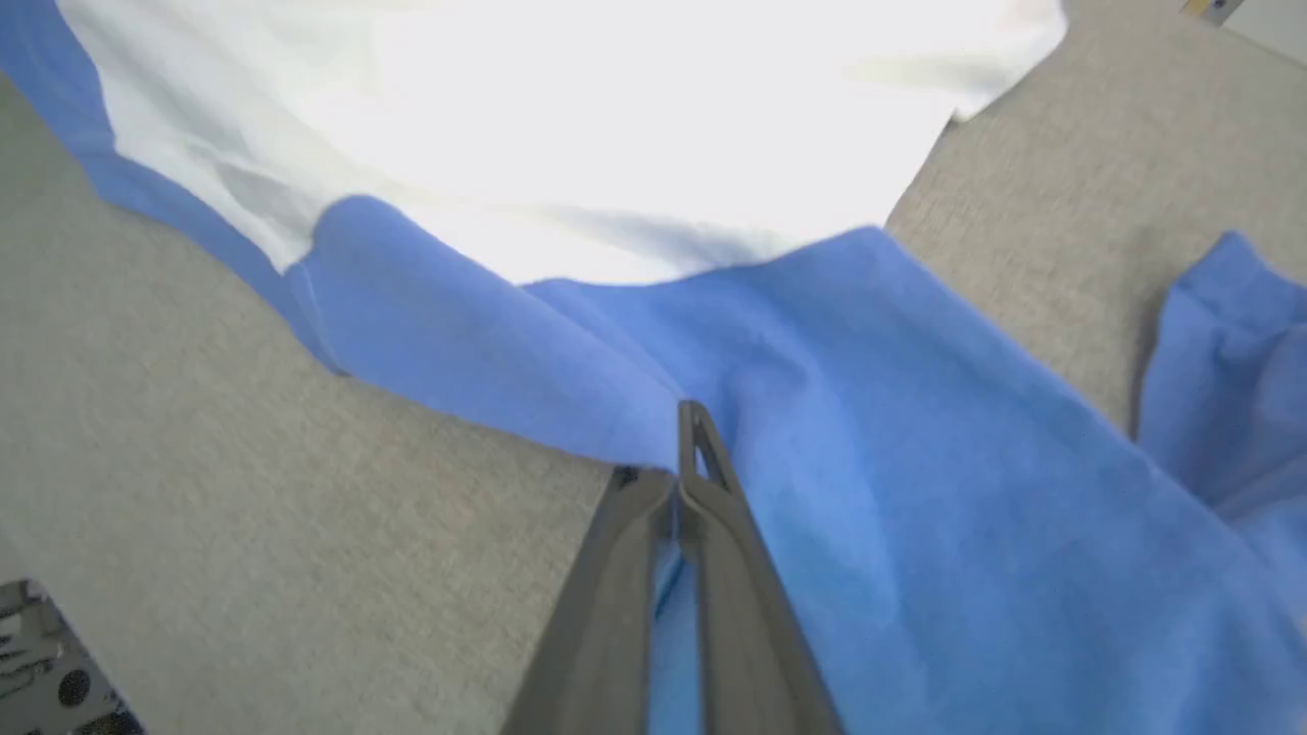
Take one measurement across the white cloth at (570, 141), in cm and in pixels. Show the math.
True span: about 29.3 cm
Edges: (115, 141), (933, 141)
Apparent span = 933 - 115 = 818 px
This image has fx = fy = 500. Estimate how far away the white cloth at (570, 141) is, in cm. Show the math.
Depth = focal length * true span / apparent span = 500 * 29.3 / 818 = 17.9 cm
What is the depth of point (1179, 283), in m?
0.145
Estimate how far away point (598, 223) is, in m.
0.162
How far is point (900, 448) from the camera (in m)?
0.138
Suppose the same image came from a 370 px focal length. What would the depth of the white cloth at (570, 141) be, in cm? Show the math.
Depth = focal length * true span / apparent span = 370 * 29.3 / 818 = 13.3 cm
